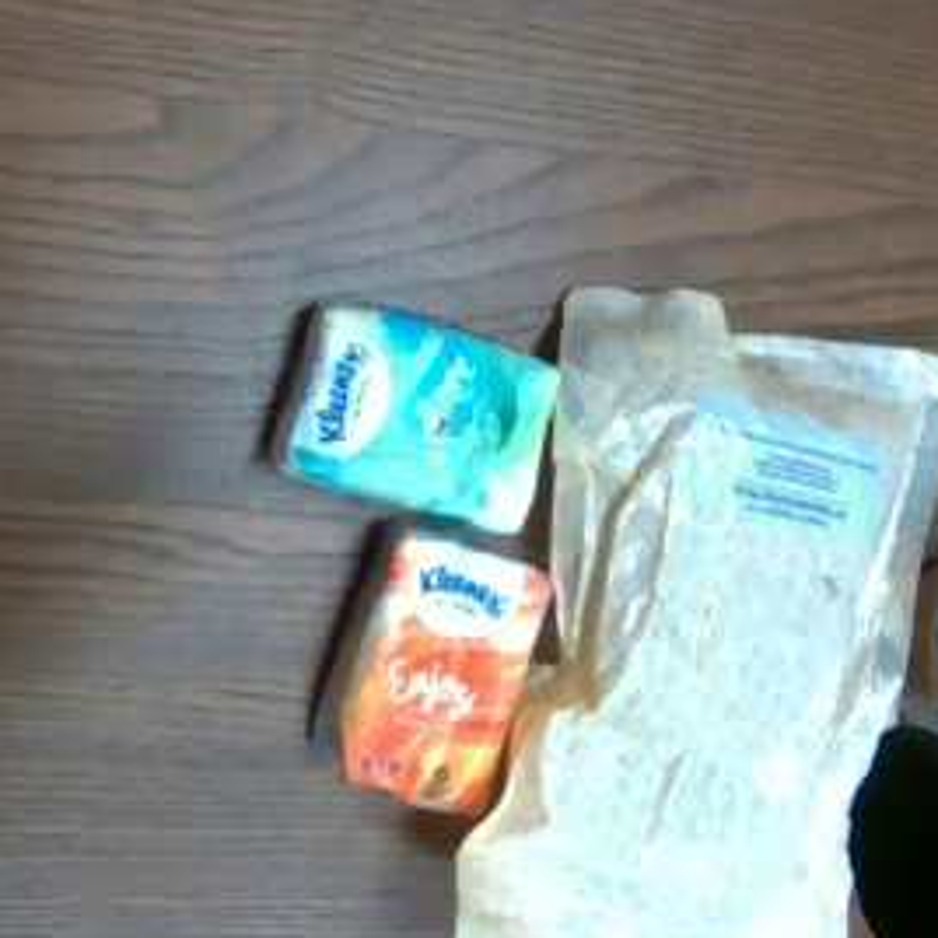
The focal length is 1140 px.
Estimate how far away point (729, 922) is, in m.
0.354
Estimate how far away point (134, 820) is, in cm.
34.1
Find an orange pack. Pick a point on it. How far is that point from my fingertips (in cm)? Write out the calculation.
Where the fingertips would meet: pixel (300, 776), depth ≈ 9.5 cm
Orange pack: pixel (432, 666), depth ≈ 33.2 cm
Forward = object depth - fingertip depth = 33.2 - 9.5 = 23.7 cm
Right of the fingertips ≈ 3.6 cm
Down from the fingertips ≈ 5.2 cm
Total distance = sqrt(forward^2 + right^2 + down^2) = sqrt(23.7^2 + 3.6^2 + 5.2^2) = 24.5 cm
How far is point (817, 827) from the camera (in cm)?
35.6
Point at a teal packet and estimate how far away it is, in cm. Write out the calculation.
Location: (418, 411)
Edge pixels: (294, 381), (541, 446)
Apparent size = sqrt((541 - 294)^2 + (446 - 381)^2) = 255 px
True size ≈ 7.5 cm
Distance from the camera = focal length * true size / apparent size = 1140 * 7.5 / 255 = 33.5 cm
